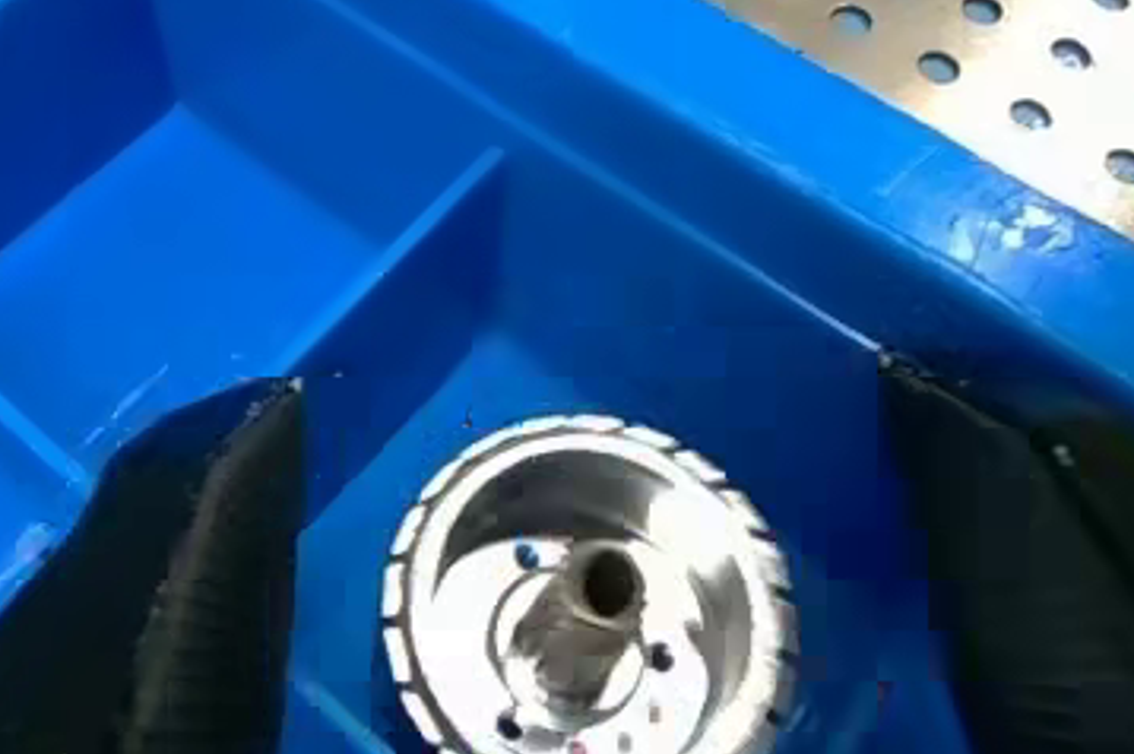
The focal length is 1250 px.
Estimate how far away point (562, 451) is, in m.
0.122
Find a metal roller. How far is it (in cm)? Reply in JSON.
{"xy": [587, 606], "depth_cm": 10.8}
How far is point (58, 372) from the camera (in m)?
0.158
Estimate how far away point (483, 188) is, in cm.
12.9
